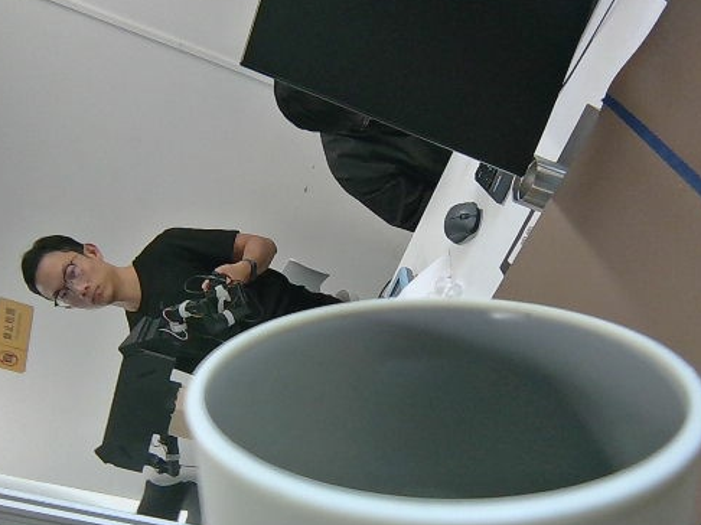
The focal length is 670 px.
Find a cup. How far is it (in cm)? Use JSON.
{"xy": [440, 479], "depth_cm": 15.0}
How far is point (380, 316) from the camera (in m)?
0.142
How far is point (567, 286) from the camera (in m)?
0.640
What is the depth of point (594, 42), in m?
0.918
